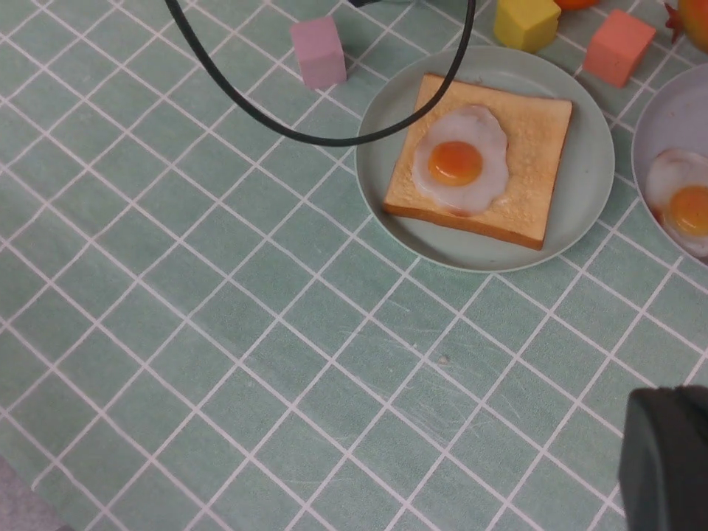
farther from camera (the surface at [453, 468] vs the surface at [690, 439]): surface at [453, 468]
distance camera to the surface at [538, 191] (centimetres): 45.5
lens-to-surface at [243, 408] distance (centimetres): 44.7
the surface at [517, 405] distance from lens (centimetres): 43.1
the surface at [137, 221] camera range (centimetres): 50.7
